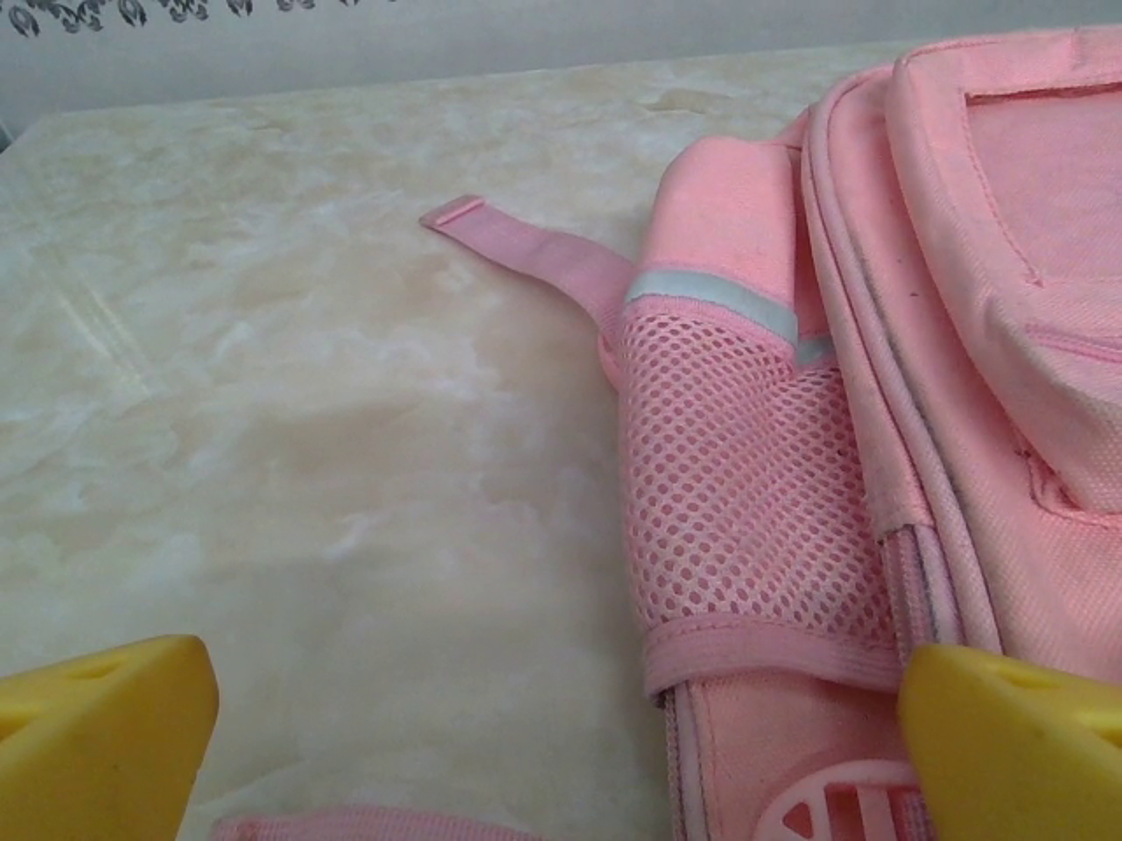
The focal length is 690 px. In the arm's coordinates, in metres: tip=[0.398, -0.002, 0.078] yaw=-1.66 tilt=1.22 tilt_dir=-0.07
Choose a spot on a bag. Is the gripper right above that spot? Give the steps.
Bag: pixel (863, 325)
Spot straight below the gripper: (565, 813)
Gap right in the image ≈ 0.067 m
Gap up in the image ≈ 0.080 m
Image right, in the arm's axes = (cos(yaw), sin(yaw)) = (cos(-1.66), sin(-1.66)) = (-0.089, -0.996)
Image up, in the arm's axes = (-sin(yaw), cos(yaw)) = (0.996, -0.089)
Move = gap right · image right + gap up · image up = 0.067 · (-0.089, -0.996) + 0.080 · (0.996, -0.089) = (0.074, -0.074) m
Goal = tip + move = (0.398, -0.002) + (0.074, -0.074) = (0.472, -0.076) m
Length of the move = √(0.074² + (-0.074)²) = 0.105 m
Lined up (within 0.02 m)? 0.105 ≥ 0.02, so no
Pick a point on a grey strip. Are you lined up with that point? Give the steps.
Grey strip: pixel (761, 310)
Spot straight below the gripper: (565, 813)
Gap right in the image ≈ 0.049 m
Gap up in the image ≈ 0.095 m
Image right, in the arm's axes = (cos(yaw), sin(yaw)) = (cos(-1.66), sin(-1.66)) = (-0.089, -0.996)
Image up, in the arm's axes = (-sin(yaw), cos(yaw)) = (0.996, -0.089)
Move = gap right · image right + gap up · image up = 0.049 · (-0.089, -0.996) + 0.095 · (0.996, -0.089) = (0.090, -0.057) m
Goal = tip + move = (0.398, -0.002) + (0.090, -0.057) = (0.488, -0.059) m
Length of the move = √(0.090² + (-0.057)²) = 0.107 m
Lined up (within 0.02 m)? 0.107 ≥ 0.02, so no
